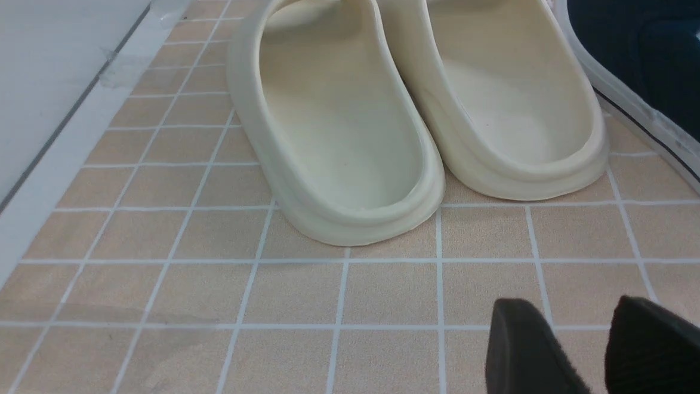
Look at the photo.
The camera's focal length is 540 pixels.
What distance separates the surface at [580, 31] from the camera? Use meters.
0.351m.
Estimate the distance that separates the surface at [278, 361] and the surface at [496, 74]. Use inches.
9.0in.
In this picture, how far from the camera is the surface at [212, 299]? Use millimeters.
277mm.
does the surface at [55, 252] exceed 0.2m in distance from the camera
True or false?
True.
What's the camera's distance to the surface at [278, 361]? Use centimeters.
24.5cm.
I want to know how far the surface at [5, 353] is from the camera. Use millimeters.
269mm.
